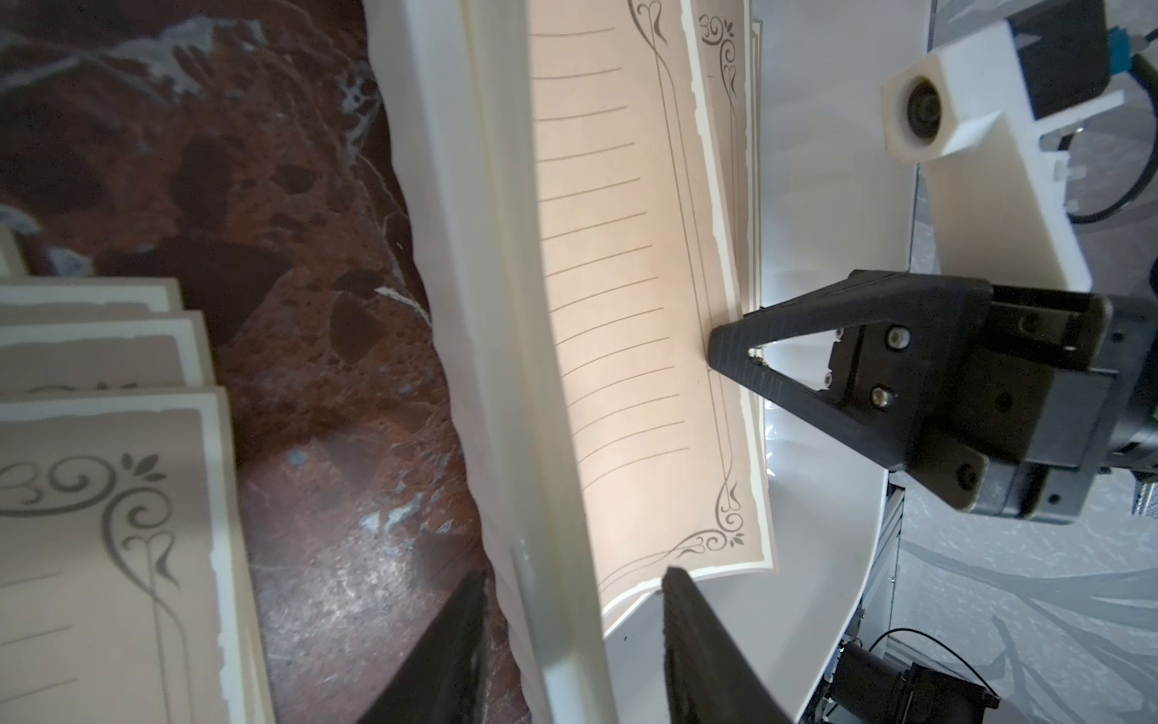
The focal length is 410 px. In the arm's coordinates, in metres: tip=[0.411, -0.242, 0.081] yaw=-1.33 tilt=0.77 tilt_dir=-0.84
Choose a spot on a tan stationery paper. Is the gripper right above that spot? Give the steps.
Tan stationery paper: at (637, 254)
Where the gripper would land: (457, 491)
Error right in the image ≈ 0.083 m
Error up in the image ≈ 0.082 m
Image right, in the arm's axes = (cos(yaw), sin(yaw)) = (cos(-1.33), sin(-1.33)) = (0.238, -0.971)
Image up, in the arm's axes = (-sin(yaw), cos(yaw)) = (0.971, 0.238)
Move = error right × image right + error up × image up = 0.083 × (0.238, -0.971) + 0.082 × (0.971, 0.238) = (0.099, -0.061) m
Target = tip + move = (0.411, -0.242) + (0.099, -0.061) = (0.510, -0.303) m
Length of the move = √(0.099² + (-0.061)²) = 0.116 m
Lined up (within 0.02 m)? 0.116 ≥ 0.02, so no
